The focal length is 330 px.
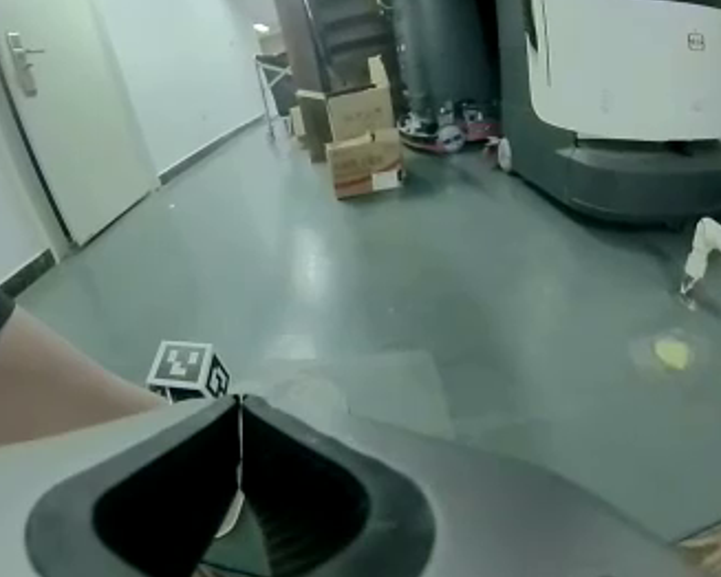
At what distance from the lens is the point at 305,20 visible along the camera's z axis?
53.15 inches

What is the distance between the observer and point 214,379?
14.56 inches

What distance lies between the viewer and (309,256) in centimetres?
97.3

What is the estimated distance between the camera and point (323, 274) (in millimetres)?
897

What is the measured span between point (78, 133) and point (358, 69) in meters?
2.065

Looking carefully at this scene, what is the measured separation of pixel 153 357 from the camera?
662 millimetres

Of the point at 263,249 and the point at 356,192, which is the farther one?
the point at 356,192

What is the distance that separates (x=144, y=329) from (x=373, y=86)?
51.78 inches

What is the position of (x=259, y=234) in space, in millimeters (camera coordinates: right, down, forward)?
(-353, -189, 1140)

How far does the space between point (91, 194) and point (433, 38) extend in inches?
73.81

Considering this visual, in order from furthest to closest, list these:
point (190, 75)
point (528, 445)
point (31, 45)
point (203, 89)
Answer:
point (203, 89)
point (190, 75)
point (31, 45)
point (528, 445)

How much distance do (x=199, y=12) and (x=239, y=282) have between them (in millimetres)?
3413

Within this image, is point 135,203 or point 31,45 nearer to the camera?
point 31,45

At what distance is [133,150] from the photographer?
1.624 meters

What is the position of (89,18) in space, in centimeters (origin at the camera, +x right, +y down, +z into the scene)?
(-143.8, -154.5, 108.3)

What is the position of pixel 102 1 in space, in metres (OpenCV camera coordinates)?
(-1.461, -1.783, 1.162)

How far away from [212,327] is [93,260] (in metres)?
0.871

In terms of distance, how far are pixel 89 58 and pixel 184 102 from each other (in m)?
1.122

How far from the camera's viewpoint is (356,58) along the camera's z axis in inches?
88.74

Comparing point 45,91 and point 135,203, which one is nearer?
point 45,91

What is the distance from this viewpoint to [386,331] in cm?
70.3

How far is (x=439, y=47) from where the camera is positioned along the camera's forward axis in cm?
134.1

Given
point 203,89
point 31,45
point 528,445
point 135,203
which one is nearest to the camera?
point 528,445
